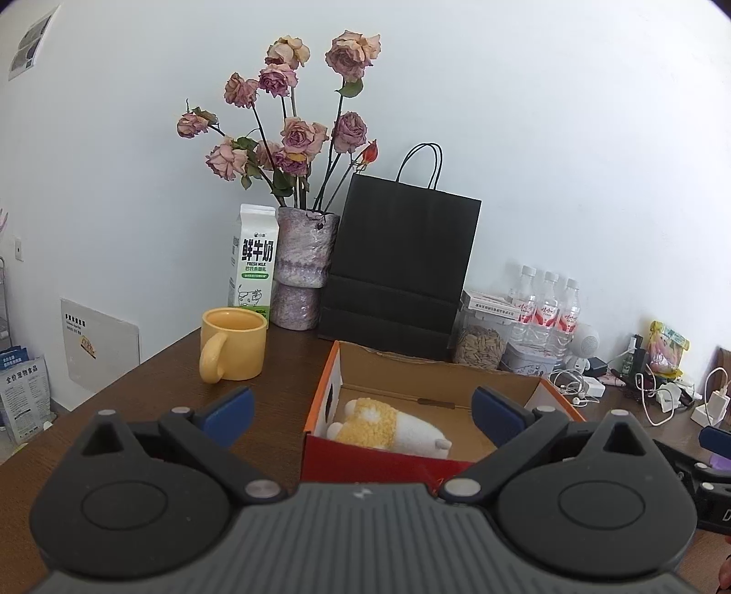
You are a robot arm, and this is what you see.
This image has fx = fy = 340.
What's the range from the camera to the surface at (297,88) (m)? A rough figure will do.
About 0.67 meters.
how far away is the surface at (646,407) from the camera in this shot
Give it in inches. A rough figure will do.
About 23 inches.
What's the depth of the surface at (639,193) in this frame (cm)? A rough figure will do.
About 64 centimeters.
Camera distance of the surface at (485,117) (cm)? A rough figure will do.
About 65 centimeters.
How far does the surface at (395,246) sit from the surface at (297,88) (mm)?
About 450 millimeters.
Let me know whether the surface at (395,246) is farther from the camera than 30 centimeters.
Yes.
